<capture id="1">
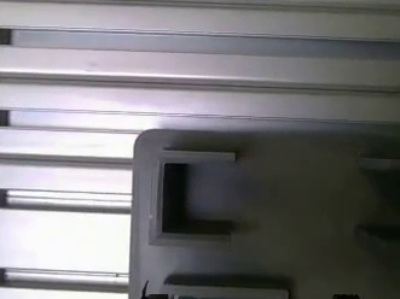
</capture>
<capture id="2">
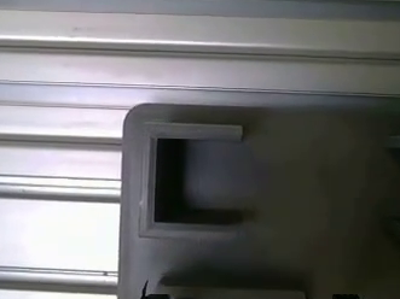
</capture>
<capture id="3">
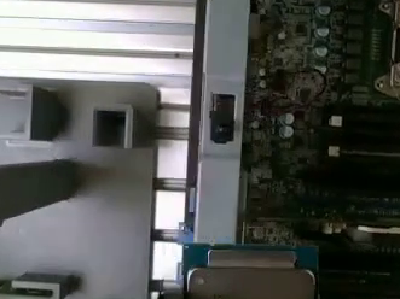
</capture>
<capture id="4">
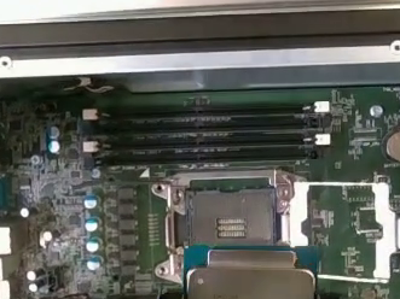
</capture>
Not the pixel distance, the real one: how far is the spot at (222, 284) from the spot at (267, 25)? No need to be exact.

roughly 90 mm

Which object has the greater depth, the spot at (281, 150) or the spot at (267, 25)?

the spot at (281, 150)

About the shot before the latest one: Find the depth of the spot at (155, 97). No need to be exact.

roughly 364 mm

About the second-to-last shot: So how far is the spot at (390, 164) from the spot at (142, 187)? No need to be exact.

roughly 183 mm

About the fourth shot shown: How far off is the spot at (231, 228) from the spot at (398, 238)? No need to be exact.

roughly 104 mm

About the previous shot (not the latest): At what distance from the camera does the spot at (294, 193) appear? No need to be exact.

roughly 340 mm

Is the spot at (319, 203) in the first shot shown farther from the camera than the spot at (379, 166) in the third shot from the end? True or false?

true

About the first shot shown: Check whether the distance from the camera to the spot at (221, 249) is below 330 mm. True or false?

true

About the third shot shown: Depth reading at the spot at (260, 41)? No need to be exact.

roughly 339 mm

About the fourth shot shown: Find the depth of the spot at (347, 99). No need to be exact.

roughly 314 mm

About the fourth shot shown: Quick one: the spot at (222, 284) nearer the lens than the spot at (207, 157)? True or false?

true

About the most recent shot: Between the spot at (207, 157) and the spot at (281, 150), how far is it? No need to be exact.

roughly 49 mm

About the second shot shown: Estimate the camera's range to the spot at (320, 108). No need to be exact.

roughly 197 mm

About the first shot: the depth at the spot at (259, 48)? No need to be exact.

roughly 232 mm

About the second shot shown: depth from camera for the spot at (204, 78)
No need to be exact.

roughly 200 mm

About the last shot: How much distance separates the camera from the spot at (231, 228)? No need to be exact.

roughly 316 mm

